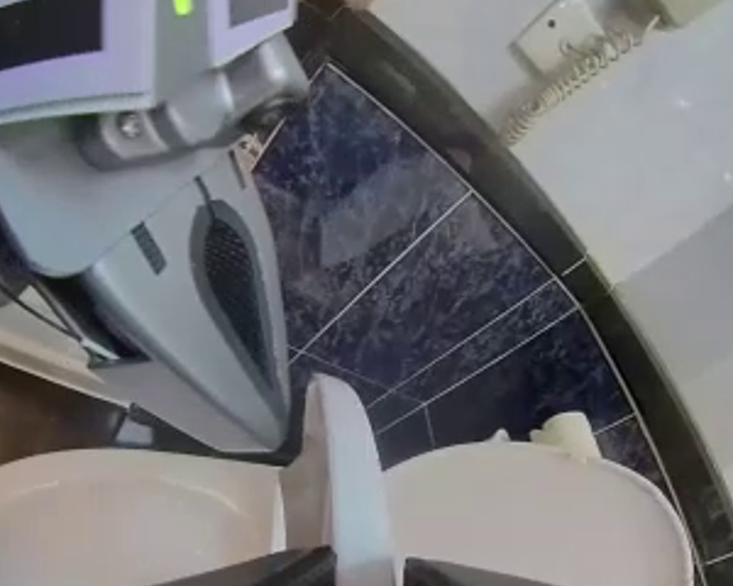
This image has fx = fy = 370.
Compute the depth of the spot at pixel 614,369 in camera coordinates. Give it in centimeters.
=> 52.1 cm
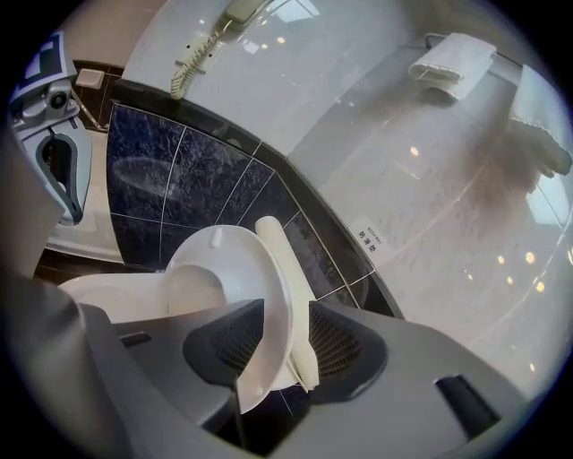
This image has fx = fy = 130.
Compute the depth of the cream lid at 254,275 in camera coordinates. Give it in centimeters.
=> 15.0 cm
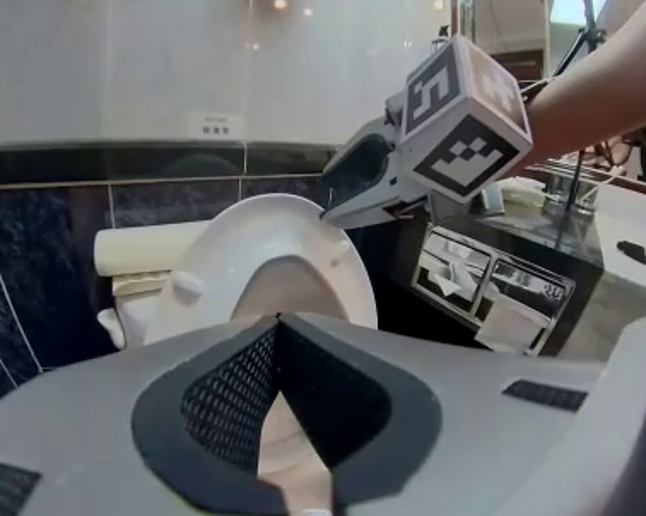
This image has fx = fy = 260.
Compute the depth of the seat at 257,245 in camera coordinates. Give it in centimeters.
=> 29.8 cm
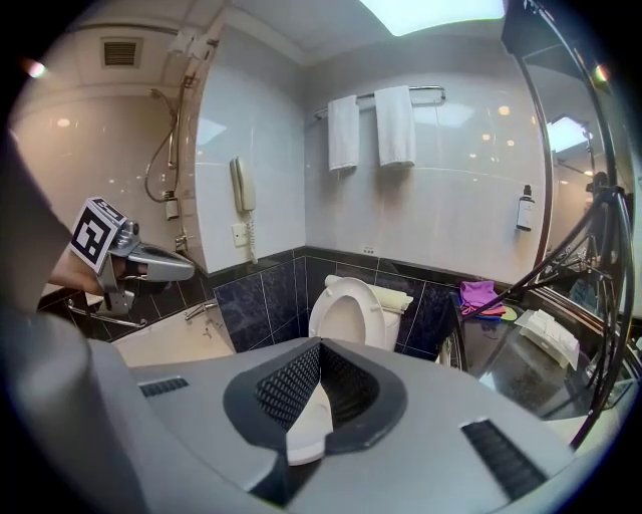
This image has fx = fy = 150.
Compute the depth of the seat at 346,311 in camera coordinates. Give it in centimeters.
=> 61.8 cm
